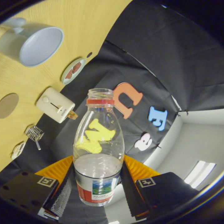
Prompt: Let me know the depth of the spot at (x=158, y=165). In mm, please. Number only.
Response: 1561

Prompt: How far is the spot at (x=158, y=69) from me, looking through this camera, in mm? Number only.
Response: 918

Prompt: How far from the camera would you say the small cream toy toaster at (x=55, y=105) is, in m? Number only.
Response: 0.413

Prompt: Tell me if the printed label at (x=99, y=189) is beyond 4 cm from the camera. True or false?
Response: true

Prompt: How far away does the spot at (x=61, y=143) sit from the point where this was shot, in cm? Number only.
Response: 77.3

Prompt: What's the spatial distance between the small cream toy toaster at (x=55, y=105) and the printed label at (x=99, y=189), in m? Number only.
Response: 0.431

